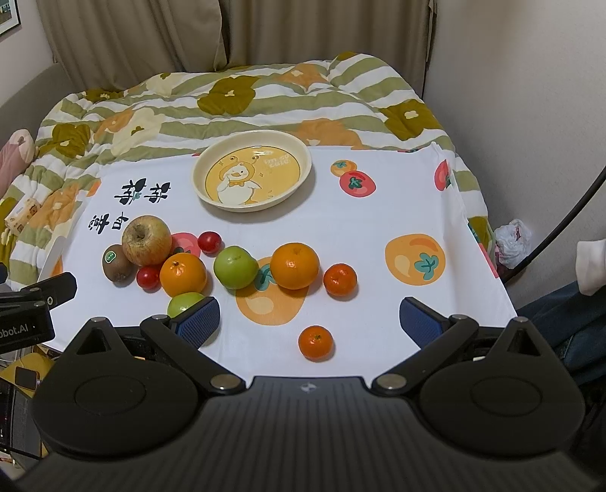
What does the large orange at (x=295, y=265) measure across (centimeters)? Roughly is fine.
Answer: 6 centimeters
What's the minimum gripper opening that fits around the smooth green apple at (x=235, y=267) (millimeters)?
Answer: 53 millimeters
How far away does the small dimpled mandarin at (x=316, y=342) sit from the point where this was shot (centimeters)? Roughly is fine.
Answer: 28 centimeters
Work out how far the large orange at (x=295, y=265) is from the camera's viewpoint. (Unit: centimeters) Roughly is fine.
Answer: 32 centimeters
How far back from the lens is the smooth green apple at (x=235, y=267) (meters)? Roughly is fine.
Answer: 0.32 meters
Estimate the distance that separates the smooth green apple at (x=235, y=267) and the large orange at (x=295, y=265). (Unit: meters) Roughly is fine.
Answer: 0.07 meters
